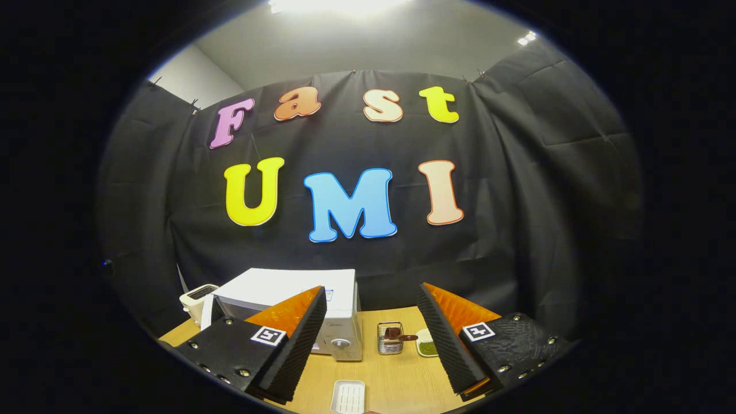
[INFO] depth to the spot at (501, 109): 61.1 cm
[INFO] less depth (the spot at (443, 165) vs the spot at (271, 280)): the spot at (271, 280)
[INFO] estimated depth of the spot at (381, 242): 70.9 cm
